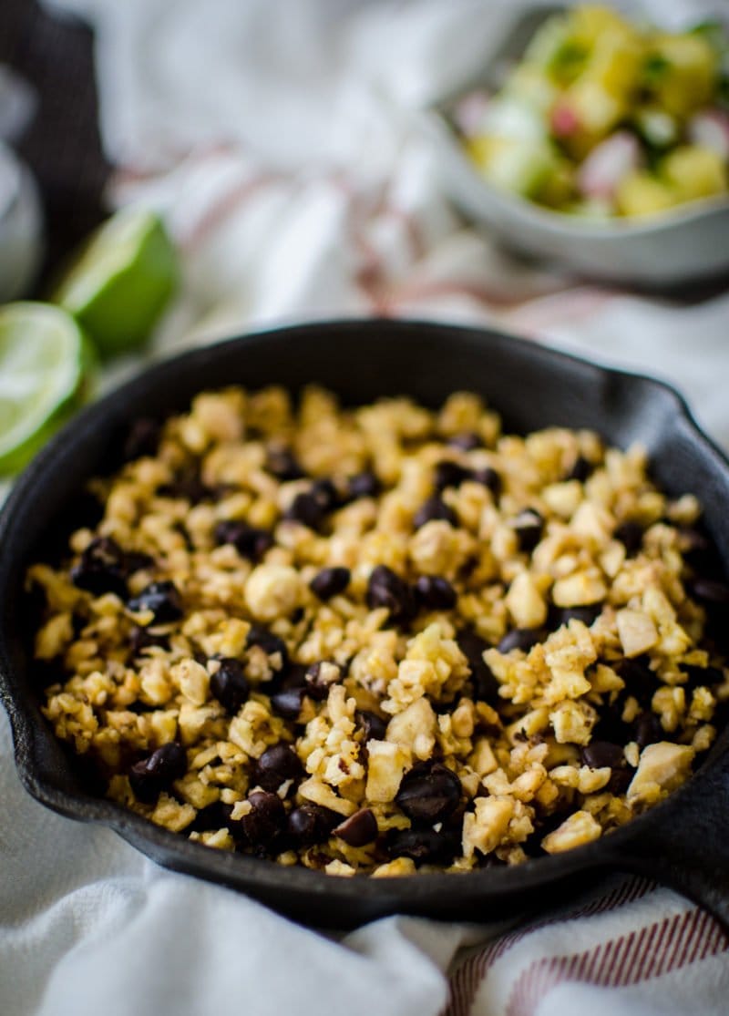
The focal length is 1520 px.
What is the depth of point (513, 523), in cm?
34.7
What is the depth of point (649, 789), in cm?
30.6
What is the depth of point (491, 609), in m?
0.338
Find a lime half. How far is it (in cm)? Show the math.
Location: (121, 281)
Edge pixels: (97, 347), (148, 210)
Apparent span = √((148 - 97)² + (347 - 210)²) = 146 px
Real span ≈ 4.1 cm
Depth = focal length · real span / apparent span = 1520 · 4.1 / 146 = 42.7 cm
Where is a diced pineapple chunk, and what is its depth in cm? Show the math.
Location: (685, 73)
Edge pixels: (682, 116), (687, 35)
Apparent span = √((687 - 682)² + (116 - 35)²) = 81 px
Real span ≈ 2.3 cm
Depth = focal length · real span / apparent span = 1520 · 2.3 / 81 = 43.2 cm
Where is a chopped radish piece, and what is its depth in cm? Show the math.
Location: (608, 165)
Edge pixels: (584, 194), (633, 136)
Apparent span = √((633 - 584)² + (194 - 136)²) = 76 px
Real span ≈ 2.2 cm
Depth = focal length · real span / apparent span = 1520 · 2.2 / 76 = 44.0 cm
